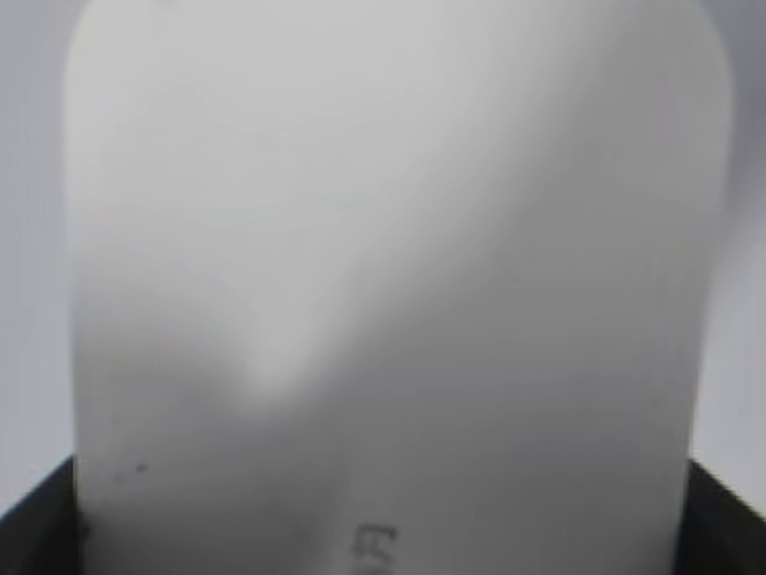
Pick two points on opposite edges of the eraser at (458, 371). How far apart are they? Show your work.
True size ≈ 6.3 cm
Endpoints: (74, 371), (695, 371)
Size in the image = 695 - 74 = 621 px
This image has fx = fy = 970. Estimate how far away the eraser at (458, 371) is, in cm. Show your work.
Depth = focal length · true size / size in the image = 970 · 6.3 / 621 = 9.8 cm
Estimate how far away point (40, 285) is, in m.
0.252
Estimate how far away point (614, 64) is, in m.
0.093
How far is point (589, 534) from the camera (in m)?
0.100
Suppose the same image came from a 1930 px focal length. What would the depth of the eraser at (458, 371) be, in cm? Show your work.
Depth = focal length · true size / size in the image = 1930 · 6.3 / 621 = 19.6 cm
